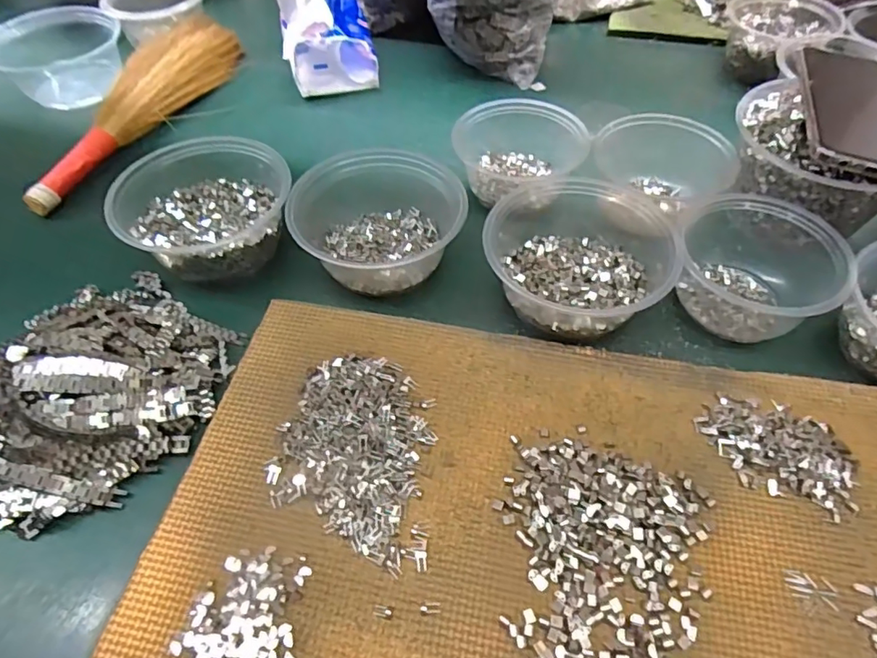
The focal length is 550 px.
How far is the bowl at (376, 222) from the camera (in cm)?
44.4
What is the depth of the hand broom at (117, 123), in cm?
57.0
